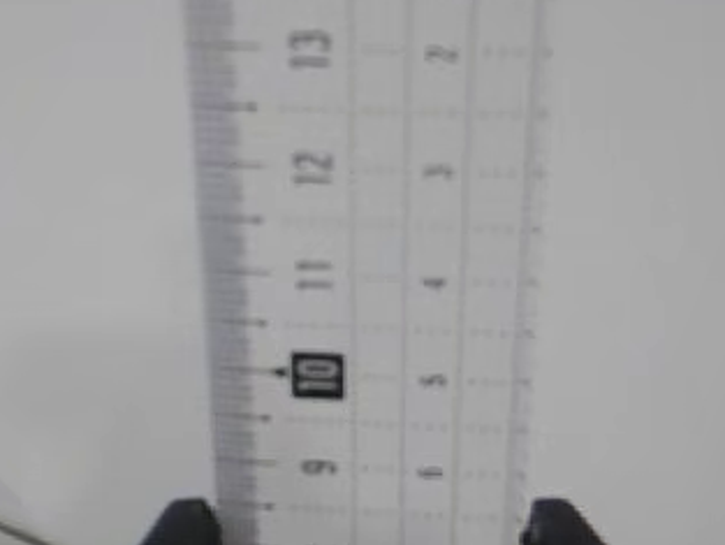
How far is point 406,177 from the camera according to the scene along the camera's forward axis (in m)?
0.10

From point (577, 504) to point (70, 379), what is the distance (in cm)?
20.4

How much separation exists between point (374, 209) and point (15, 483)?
349 millimetres

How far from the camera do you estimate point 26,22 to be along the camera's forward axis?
593mm

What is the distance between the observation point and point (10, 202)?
50.7cm

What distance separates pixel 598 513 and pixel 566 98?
9.99 inches

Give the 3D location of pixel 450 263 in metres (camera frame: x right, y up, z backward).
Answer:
(0.008, 0.001, -0.101)

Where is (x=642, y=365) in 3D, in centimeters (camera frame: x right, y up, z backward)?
(12.1, -4.0, -49.0)

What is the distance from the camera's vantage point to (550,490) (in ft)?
1.45

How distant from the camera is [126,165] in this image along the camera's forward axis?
0.53 meters

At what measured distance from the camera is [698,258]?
0.54 m

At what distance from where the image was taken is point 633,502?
442mm

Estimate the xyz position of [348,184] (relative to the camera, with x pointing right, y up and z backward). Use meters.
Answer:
(-0.001, 0.008, -0.098)

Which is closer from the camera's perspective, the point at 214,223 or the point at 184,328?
the point at 214,223

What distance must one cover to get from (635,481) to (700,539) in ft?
0.11

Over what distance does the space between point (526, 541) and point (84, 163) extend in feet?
1.49

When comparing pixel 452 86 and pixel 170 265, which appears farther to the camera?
pixel 170 265

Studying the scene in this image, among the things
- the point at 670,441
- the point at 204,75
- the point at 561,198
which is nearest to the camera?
the point at 204,75

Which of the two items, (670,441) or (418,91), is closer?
(418,91)

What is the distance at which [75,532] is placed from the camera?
40.3 cm

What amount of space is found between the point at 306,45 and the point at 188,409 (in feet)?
1.19

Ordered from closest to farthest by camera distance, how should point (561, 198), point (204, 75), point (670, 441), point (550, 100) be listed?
point (204, 75) → point (670, 441) → point (561, 198) → point (550, 100)

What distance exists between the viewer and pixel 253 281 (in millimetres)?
102
